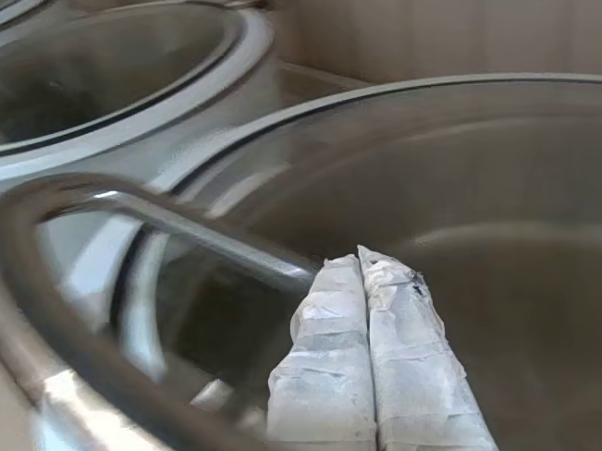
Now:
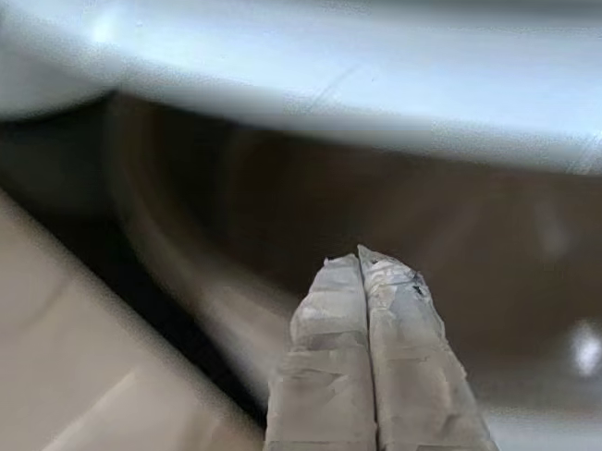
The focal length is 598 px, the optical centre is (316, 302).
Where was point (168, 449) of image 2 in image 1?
out of view
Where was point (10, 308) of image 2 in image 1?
out of view
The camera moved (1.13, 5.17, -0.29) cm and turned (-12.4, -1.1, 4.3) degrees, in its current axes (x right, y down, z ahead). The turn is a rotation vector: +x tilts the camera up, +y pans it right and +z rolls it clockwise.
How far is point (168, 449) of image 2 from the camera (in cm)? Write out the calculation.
Match in image 1: out of view, so can't triangulate
Depth by eye ≈ 25.4 cm
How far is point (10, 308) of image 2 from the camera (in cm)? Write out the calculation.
Match in image 1: out of view, so can't triangulate
Depth by eye ≈ 33.6 cm
